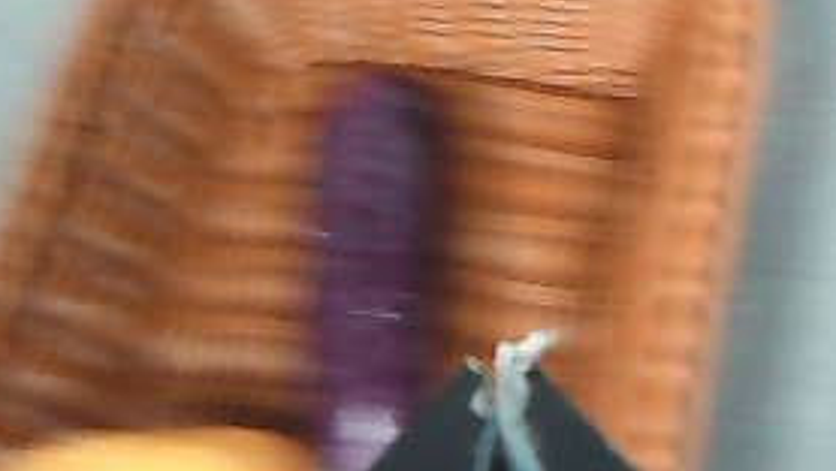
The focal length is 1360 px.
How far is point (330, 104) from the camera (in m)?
0.39
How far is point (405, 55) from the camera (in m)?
0.42
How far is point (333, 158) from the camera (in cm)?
37.7
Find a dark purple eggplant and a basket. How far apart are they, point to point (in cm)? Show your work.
Dark purple eggplant: pixel (381, 128), depth: about 37.5 cm
Basket: pixel (583, 31), depth: about 40.0 cm
Difference in the image plane: about 6.4 cm
Depth difference = 40.0 - 37.5 = 2.5 cm
Straight-line distance = sqrt(difference in the image plane^2 + depth difference^2) = sqrt(6.4^2 + 2.5^2) = 6.9 cm
